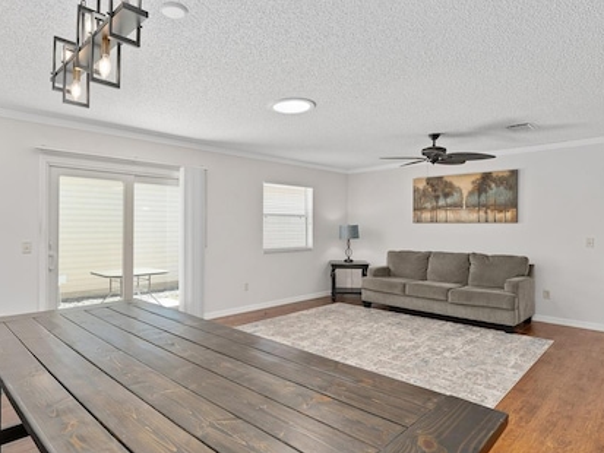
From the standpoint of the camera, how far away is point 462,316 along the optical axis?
5146 mm

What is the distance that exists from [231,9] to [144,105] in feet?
6.12

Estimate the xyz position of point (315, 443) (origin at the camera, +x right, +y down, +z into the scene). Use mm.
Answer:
(28, 533, 942)

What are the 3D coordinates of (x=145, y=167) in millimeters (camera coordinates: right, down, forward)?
(-1960, -734, 4630)

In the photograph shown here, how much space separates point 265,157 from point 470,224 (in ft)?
10.9

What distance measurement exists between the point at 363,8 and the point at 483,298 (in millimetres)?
4055

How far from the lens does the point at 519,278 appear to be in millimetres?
5191

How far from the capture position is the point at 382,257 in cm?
712

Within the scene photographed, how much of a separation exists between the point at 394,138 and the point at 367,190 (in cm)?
248

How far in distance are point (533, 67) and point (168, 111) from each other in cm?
303

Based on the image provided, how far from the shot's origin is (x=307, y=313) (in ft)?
18.6

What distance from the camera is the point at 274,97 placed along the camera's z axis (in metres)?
3.33

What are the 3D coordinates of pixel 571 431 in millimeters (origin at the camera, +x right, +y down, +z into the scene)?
(1677, 1296, 2555)

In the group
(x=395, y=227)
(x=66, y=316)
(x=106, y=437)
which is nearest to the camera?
(x=106, y=437)

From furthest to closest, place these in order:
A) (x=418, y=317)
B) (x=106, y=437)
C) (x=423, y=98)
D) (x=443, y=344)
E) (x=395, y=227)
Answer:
(x=395, y=227) > (x=418, y=317) > (x=443, y=344) > (x=423, y=98) > (x=106, y=437)

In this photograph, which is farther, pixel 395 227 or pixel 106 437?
pixel 395 227

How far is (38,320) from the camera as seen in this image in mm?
2022

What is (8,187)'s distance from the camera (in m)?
3.49

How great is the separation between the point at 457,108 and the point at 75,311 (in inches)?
142

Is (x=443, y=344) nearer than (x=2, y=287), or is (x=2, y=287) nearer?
(x=2, y=287)

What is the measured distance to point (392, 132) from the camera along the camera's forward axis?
4607mm

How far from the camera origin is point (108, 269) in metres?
4.29

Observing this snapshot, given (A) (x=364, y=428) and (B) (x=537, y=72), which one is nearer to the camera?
(A) (x=364, y=428)
